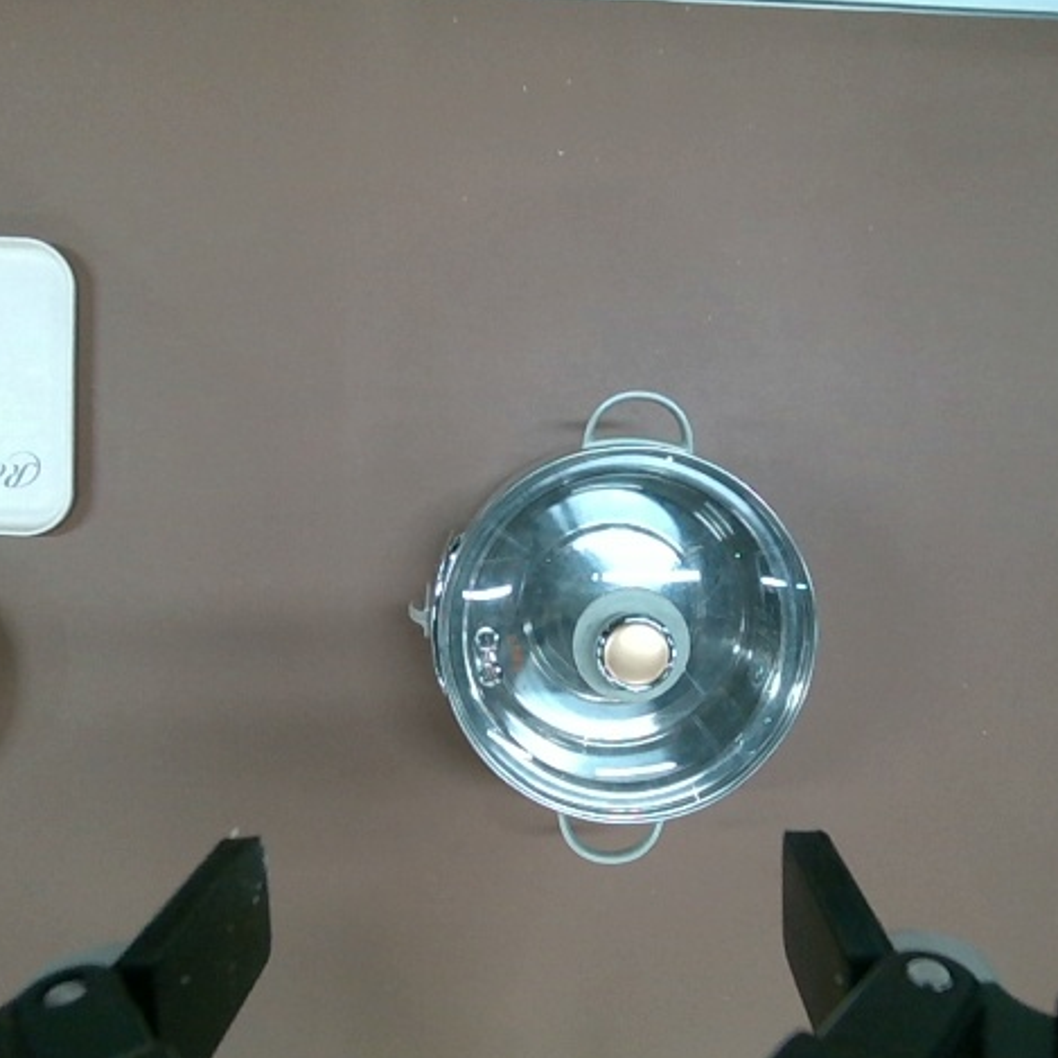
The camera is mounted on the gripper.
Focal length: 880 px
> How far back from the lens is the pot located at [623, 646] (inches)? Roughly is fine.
Around 20 inches.
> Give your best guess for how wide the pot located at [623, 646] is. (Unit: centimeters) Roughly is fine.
I'd estimate 24 centimeters.
